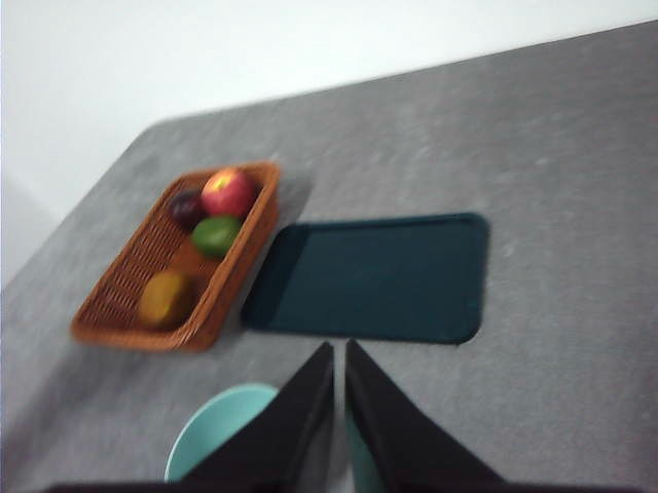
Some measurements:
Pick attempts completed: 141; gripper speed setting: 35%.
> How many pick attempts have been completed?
141 pick attempts
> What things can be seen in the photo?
A brown tray with fruit-like items in it, a dark tray, a round teal dish and part of another teal item are on a grey surface, with dark gripper fingers in front.
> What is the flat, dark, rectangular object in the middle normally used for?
Holding or carrying things
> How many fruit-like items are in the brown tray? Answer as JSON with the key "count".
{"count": 4}
> Tell me which of point x=217, y=347 and point x=12, y=163 sits nearer to the lens.
Point x=217, y=347
